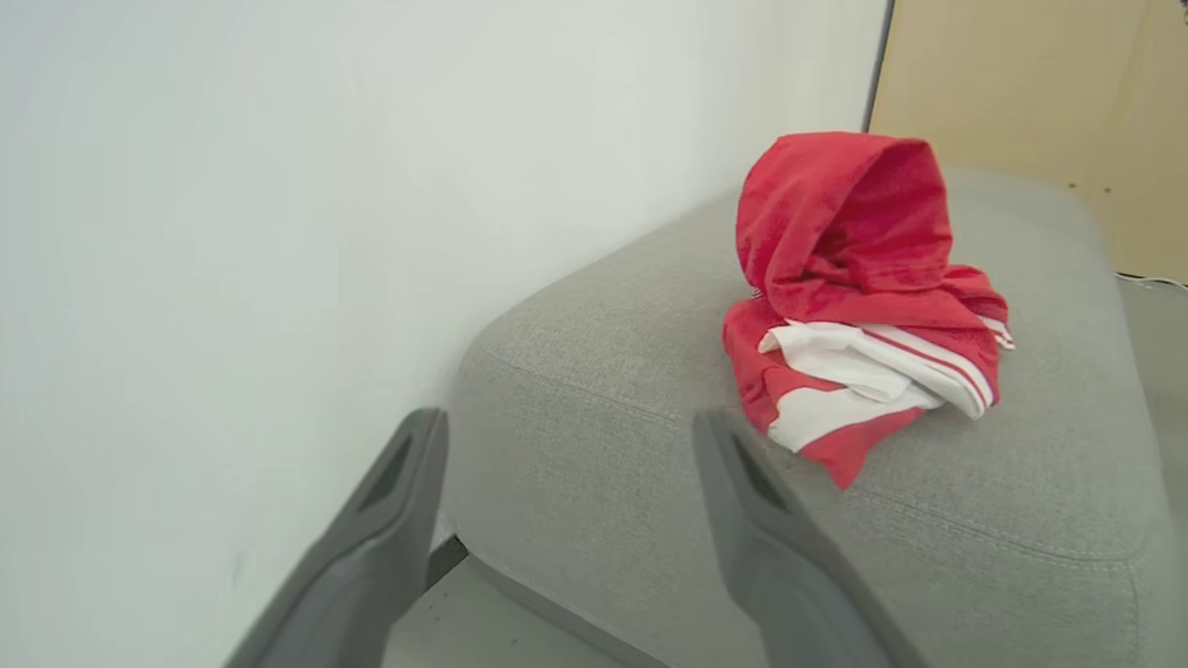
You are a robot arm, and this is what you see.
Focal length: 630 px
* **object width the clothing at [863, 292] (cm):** 16
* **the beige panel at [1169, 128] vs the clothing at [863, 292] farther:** beige panel
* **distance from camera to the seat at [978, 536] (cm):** 35
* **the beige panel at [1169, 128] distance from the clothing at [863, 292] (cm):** 161
